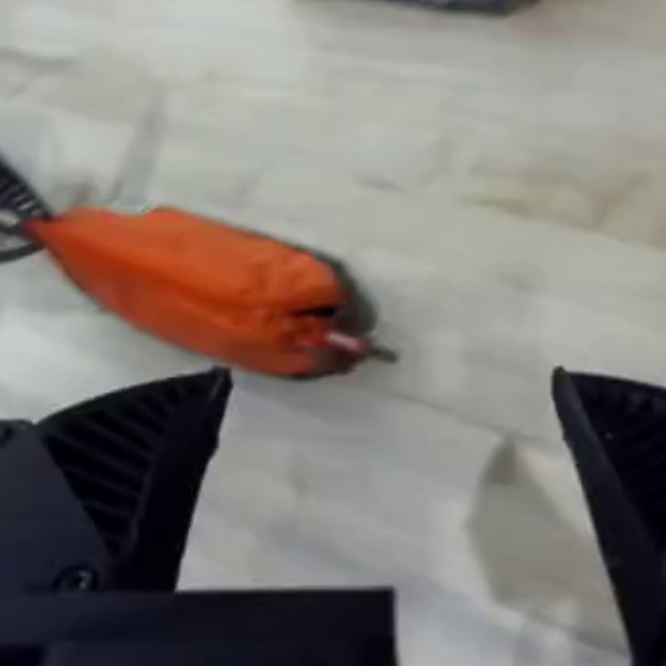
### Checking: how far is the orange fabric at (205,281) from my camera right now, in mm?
The camera is 414 millimeters from the orange fabric at (205,281).

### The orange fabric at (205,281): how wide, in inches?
My estimate is 3.2 inches.

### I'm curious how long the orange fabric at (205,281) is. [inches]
Looks like 7.8 inches.

